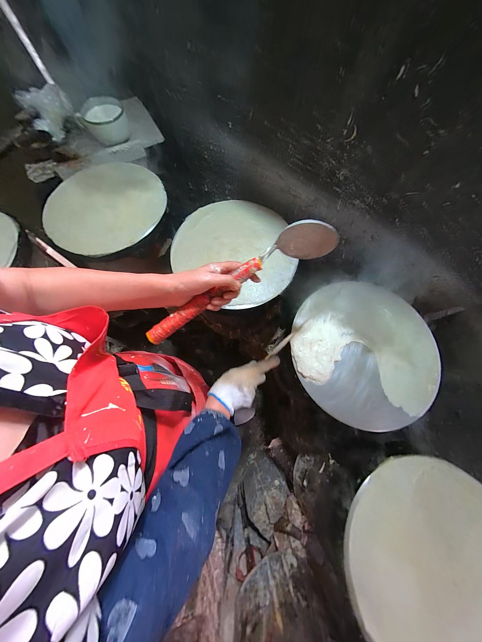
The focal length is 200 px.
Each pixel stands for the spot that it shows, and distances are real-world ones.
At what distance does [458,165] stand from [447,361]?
0.585 meters

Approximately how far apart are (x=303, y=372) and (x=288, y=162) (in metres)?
0.646

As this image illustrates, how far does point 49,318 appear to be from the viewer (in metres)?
0.234

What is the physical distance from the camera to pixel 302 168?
0.631 meters

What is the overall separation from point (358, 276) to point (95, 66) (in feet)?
4.170

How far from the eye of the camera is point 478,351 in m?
0.616

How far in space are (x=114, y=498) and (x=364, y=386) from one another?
53.0 centimetres

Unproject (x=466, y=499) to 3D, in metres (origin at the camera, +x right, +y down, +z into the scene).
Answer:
(0.491, 0.390, 0.441)

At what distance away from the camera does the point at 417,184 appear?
472 mm

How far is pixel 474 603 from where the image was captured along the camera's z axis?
15.42 inches

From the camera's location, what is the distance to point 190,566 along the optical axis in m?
0.236

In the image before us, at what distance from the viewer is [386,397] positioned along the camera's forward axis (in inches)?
19.76

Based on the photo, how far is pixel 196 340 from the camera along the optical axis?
1.372 meters

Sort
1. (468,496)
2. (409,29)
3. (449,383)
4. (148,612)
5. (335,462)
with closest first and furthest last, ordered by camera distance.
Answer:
(148,612), (409,29), (468,496), (335,462), (449,383)

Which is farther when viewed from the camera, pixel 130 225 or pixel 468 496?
pixel 130 225

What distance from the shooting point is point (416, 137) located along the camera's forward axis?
429 mm

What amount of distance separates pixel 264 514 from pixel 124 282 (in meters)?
1.023

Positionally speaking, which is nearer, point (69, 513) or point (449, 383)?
point (69, 513)

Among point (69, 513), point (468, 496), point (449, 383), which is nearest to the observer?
point (69, 513)

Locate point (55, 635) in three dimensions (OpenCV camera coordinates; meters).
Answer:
(-0.108, 0.183, 0.118)

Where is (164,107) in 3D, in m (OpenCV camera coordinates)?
(-0.290, -0.809, 0.767)

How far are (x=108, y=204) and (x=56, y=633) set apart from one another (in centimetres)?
84.4

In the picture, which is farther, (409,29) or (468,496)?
(468,496)
